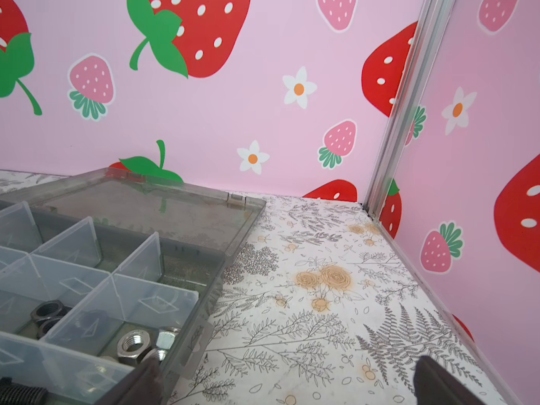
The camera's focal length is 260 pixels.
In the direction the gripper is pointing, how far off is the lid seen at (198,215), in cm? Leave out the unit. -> 31.5
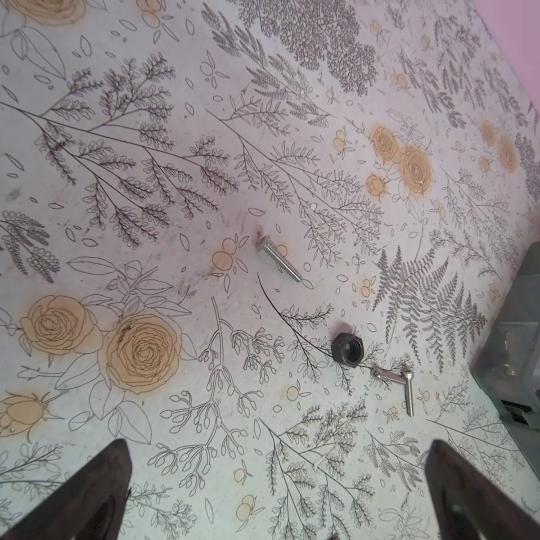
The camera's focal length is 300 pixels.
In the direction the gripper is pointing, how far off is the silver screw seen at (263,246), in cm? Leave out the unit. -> 11.8
